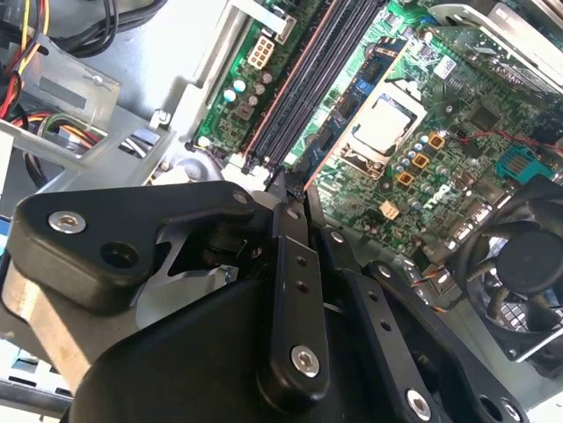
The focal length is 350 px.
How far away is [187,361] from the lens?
0.197ft

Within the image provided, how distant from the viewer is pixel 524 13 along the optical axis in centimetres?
23.2

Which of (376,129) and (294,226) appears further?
(376,129)

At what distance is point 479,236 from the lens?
25.9 centimetres

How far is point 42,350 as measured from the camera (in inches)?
2.92

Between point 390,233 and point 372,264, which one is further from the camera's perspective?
point 390,233

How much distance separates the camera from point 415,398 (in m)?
0.065

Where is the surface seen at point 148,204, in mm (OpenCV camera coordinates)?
(-33, -2, 87)

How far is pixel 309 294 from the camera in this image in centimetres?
8.2

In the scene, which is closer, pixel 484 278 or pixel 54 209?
pixel 54 209

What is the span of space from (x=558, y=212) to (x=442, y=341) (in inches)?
7.27

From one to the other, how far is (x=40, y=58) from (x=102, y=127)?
0.155 feet

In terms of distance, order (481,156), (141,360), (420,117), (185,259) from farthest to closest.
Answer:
(481,156)
(420,117)
(185,259)
(141,360)

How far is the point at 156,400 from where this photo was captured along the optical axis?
0.052 m

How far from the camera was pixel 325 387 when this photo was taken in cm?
6.1

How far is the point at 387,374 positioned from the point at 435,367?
0.029m

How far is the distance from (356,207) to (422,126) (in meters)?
0.084

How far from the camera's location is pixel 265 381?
0.061m

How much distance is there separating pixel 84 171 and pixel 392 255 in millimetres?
270

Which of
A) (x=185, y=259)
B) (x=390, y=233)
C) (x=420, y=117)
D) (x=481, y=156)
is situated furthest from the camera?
(x=390, y=233)

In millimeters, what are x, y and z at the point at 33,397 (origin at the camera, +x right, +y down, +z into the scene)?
(-126, 95, 175)

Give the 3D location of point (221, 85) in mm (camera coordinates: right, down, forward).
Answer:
(-43, -90, 251)

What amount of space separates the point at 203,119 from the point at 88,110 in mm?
80
